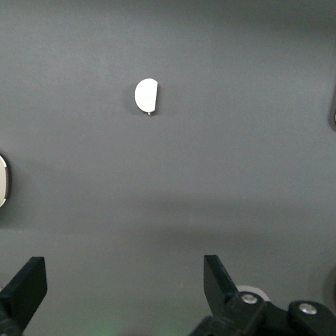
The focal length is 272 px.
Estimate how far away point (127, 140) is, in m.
0.575
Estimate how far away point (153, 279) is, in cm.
63.6
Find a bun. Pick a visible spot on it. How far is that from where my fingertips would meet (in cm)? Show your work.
Where the fingertips would meet: pixel (125, 273), depth ≈ 16.4 cm
Bun: pixel (147, 96), depth ≈ 52.8 cm
Forward = object depth − fingertip depth = 52.8 − 16.4 = 36.4 cm
Right of the fingertips ≈ 1.9 cm
Down from the fingertips ≈ -20.8 cm
Straight-line distance = √(forward² + right² + down²) = √(36.4² + 1.9² + (-20.8)²) = 42.0 cm
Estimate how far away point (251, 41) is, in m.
0.536
